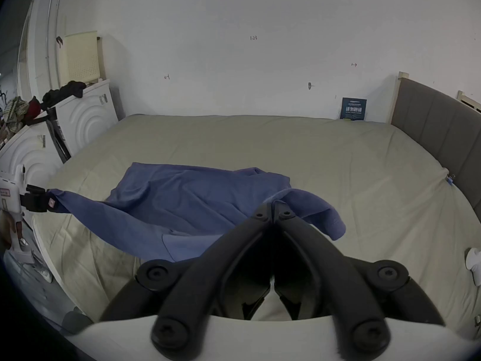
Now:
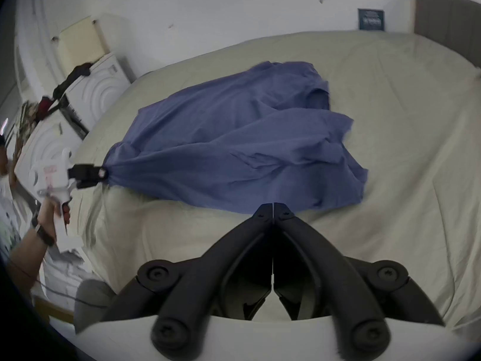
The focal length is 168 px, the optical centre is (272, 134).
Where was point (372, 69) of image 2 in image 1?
[340, 183]
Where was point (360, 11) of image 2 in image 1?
[344, 99]
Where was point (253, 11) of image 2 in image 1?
[246, 87]
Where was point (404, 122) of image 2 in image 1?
[353, 244]
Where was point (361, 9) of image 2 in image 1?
[345, 98]
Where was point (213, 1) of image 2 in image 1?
[210, 66]
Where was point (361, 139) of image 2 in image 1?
hidden
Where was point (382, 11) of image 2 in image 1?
[365, 100]
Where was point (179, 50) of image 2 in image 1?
[170, 103]
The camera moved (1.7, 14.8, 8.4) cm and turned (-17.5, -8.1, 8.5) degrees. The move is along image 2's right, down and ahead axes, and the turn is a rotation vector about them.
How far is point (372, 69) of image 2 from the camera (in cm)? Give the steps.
In image 1: (340, 183)
Lens distortion: too large to triangulate
Depth by eye ≈ 39.2 cm
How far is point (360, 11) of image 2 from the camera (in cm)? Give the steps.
In image 1: (344, 99)
Lens distortion: too large to triangulate
Depth by eye ≈ 72.5 cm
